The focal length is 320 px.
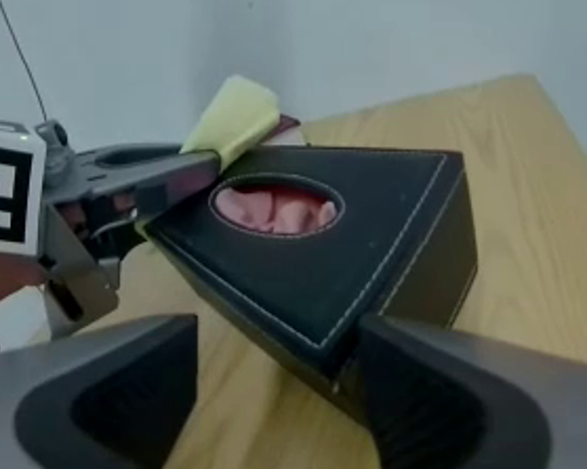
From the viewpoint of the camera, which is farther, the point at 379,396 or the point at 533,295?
the point at 533,295

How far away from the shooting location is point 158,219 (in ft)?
0.733

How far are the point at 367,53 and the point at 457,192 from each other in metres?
0.378

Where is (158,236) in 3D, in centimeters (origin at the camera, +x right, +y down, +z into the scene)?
(-9.3, 0.4, 21.2)

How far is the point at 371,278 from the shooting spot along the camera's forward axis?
4.81 inches

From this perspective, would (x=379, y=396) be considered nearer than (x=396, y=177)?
Yes

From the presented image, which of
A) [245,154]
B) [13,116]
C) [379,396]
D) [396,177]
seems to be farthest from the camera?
[13,116]

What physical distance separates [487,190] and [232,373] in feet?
0.828

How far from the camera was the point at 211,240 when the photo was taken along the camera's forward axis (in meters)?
0.182

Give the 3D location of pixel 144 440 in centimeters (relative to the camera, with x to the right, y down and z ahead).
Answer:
(-3.7, 5.6, 7.4)

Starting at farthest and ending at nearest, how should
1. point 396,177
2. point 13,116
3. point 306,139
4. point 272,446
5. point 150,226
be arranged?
point 13,116 → point 306,139 → point 150,226 → point 272,446 → point 396,177

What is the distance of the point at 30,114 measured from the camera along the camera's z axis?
66.1cm

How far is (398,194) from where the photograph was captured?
148 mm

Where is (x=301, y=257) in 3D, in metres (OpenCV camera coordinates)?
(0.004, 0.011, 0.145)

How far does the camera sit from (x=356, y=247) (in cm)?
13.7

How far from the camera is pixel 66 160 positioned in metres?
0.172

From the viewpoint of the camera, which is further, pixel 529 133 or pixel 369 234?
pixel 529 133

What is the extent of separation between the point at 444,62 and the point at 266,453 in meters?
0.487

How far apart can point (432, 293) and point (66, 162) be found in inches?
8.89

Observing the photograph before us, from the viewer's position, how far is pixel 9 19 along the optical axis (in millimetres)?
534

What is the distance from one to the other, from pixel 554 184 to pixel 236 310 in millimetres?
259

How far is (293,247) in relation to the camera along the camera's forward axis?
15.3 centimetres

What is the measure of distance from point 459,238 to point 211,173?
0.566ft
